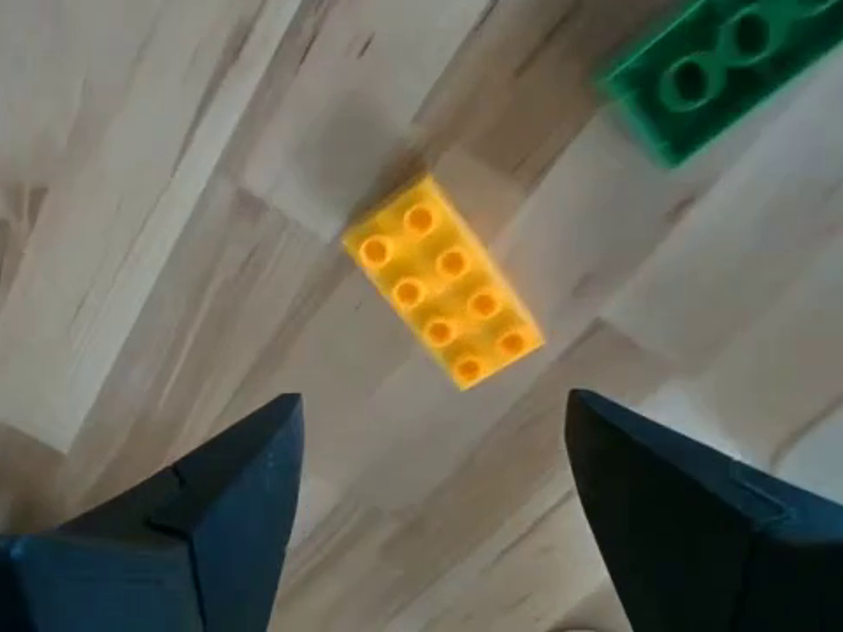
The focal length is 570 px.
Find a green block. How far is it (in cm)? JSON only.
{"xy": [727, 65], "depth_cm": 14.5}
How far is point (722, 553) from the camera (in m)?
0.063
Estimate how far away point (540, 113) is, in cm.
17.0
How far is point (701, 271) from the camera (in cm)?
18.7
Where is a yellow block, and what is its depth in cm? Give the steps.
Position in the image: (445, 306)
Edge pixels: (383, 206), (504, 365)
Size in the image = sqrt((504 - 383)^2 + (365 - 206)^2) = 200 px
Actual size ≈ 6.4 cm
Distance = focal length * actual size / size in the image = 570 * 6.4 / 200 = 18.2 cm
